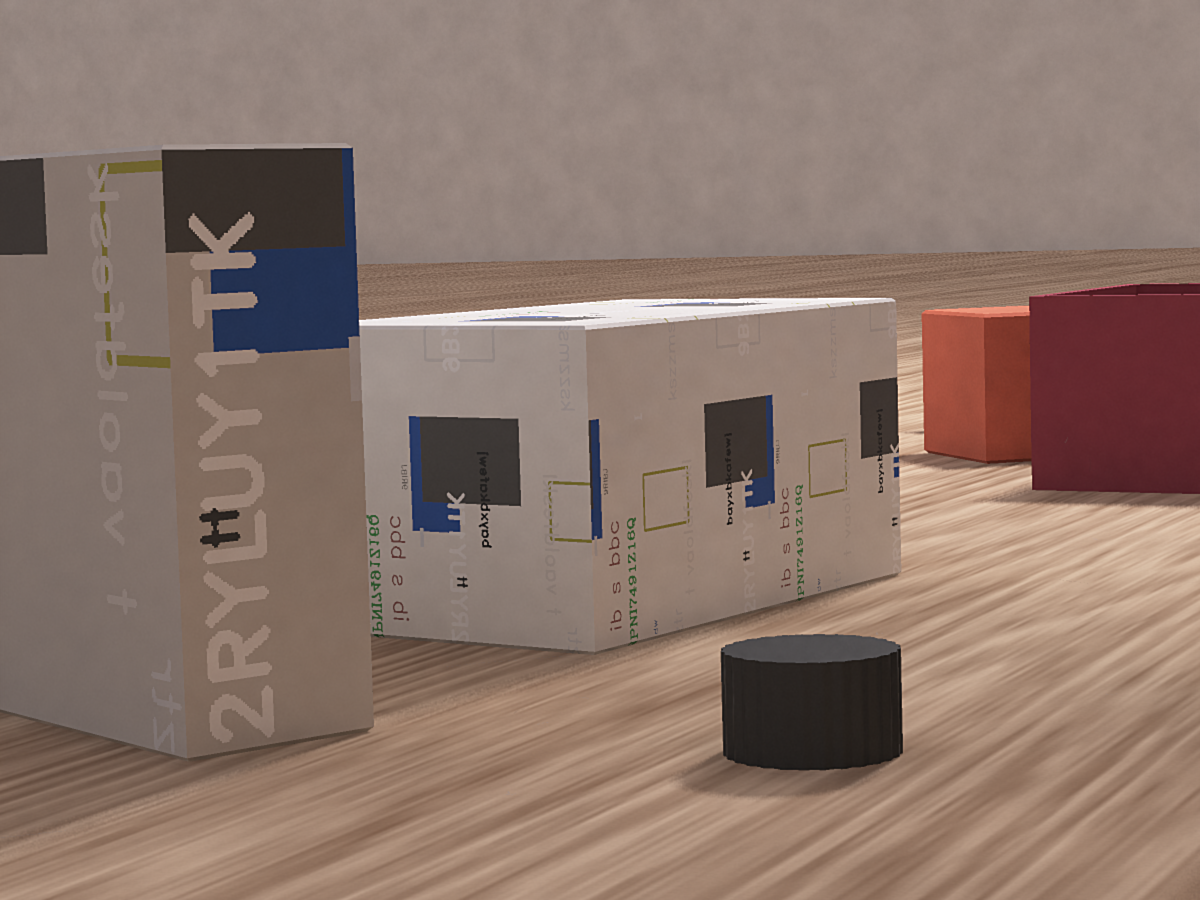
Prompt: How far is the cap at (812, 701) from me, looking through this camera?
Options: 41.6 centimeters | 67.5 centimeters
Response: 41.6 centimeters

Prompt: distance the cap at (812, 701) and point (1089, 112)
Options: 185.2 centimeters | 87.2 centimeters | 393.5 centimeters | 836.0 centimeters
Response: 393.5 centimeters

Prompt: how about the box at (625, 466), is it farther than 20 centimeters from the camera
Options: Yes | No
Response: Yes

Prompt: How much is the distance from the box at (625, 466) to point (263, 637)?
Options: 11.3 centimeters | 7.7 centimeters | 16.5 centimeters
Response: 11.3 centimeters

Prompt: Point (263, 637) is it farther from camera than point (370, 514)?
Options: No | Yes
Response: No

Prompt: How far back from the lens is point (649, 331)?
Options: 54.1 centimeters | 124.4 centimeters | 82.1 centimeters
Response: 54.1 centimeters

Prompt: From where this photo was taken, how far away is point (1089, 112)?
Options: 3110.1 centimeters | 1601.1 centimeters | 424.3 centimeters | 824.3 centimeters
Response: 424.3 centimeters

